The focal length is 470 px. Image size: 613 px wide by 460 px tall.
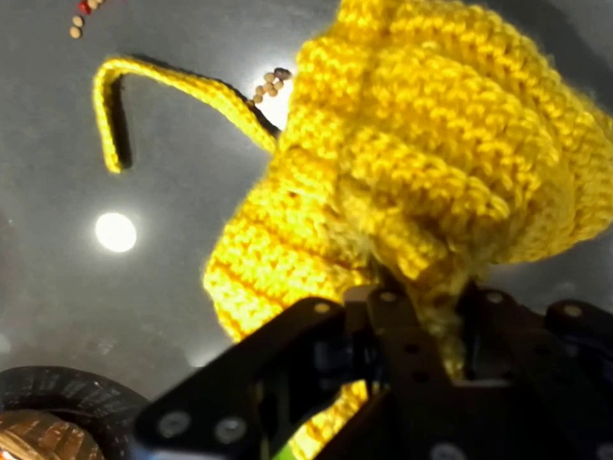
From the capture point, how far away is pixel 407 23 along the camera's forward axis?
151 mm

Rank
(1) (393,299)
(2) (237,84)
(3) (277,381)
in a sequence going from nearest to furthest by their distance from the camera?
(3) (277,381), (1) (393,299), (2) (237,84)

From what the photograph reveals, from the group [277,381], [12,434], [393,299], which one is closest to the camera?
[277,381]

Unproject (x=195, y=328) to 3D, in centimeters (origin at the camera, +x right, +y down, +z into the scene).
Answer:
(-7.6, 6.8, 32.6)

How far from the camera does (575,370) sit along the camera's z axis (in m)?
0.090

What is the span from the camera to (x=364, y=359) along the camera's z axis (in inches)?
4.84

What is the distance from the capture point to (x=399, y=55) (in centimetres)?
14.7

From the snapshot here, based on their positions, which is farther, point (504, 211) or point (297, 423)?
point (504, 211)

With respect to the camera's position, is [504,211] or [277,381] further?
[504,211]

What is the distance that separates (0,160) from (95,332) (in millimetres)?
131

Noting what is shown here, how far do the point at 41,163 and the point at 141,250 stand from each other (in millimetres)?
81

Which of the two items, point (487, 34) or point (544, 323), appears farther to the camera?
point (487, 34)

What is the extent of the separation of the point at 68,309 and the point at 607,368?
33.9 cm

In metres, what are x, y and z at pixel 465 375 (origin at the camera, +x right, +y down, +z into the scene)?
(0.045, 0.041, 0.129)

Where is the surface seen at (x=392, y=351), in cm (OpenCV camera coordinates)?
(1.8, 2.5, 9.6)

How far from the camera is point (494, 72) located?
14.4 cm

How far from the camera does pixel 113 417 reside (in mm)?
365

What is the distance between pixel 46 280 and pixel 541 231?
12.71 inches

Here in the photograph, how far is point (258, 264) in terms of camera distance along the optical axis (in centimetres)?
15.6

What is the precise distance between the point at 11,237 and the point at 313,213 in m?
0.272

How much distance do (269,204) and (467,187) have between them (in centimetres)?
6.6

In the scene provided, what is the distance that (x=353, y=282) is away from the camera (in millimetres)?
144

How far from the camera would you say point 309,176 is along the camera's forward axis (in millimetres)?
153
